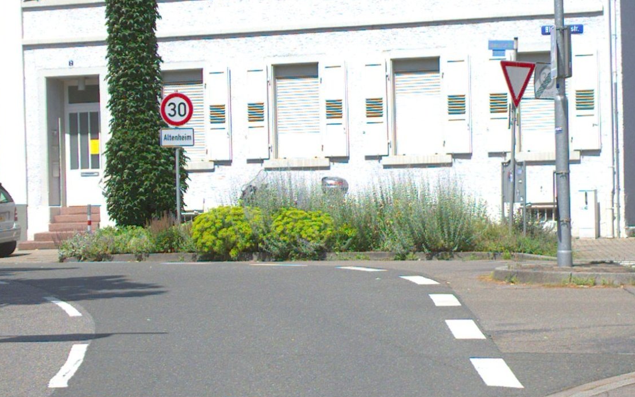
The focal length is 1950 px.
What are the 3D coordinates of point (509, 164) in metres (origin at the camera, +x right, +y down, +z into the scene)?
(3.69, -0.65, 37.55)

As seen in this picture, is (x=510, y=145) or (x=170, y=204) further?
(x=510, y=145)

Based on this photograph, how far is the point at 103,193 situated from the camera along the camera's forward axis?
41849 mm

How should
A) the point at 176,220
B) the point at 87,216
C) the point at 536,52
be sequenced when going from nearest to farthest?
the point at 176,220
the point at 536,52
the point at 87,216

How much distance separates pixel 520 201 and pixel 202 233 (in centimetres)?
750

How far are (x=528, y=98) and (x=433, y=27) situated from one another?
7.96 m

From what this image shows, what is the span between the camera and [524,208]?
37377 mm

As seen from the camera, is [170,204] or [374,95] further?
[374,95]

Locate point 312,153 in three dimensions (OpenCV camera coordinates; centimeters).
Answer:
(-10, -90, 3924)

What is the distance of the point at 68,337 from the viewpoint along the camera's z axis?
16758mm

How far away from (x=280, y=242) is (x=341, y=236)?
1048 millimetres

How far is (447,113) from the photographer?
38.2 metres

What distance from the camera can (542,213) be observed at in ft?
104

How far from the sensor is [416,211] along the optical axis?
31.0 m

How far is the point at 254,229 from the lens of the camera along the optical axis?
105ft

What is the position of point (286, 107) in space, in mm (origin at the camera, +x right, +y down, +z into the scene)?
(-625, -1825, 39363)

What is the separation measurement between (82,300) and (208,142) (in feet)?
43.9

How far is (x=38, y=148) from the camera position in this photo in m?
41.6

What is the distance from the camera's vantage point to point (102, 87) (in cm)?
4169

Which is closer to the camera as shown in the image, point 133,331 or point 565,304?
point 133,331

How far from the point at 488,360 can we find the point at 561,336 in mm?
1818

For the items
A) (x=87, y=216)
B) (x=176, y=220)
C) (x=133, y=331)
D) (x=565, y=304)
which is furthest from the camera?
(x=87, y=216)

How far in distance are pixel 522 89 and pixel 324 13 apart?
14.5 feet
